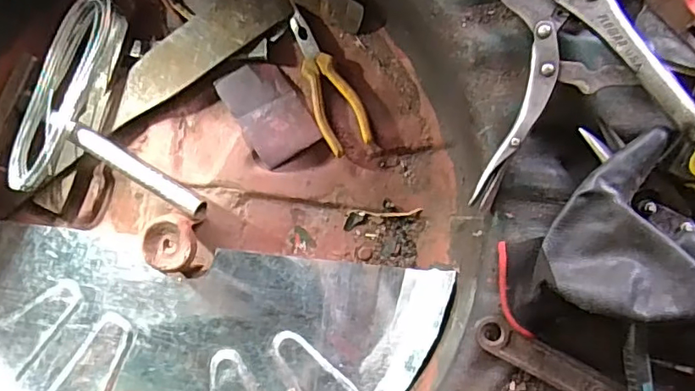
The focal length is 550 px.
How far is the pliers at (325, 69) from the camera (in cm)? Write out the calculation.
Opposite edges: (295, 5), (365, 146)
Actual size across the line of sight ~ 16.4 cm
Size in the image = sqrt((365 - 295)**2 + (146 - 5)**2) = 157 px
Distance = focal length * actual size / size in the image = 550 * 16.4 / 157 = 57.5 cm
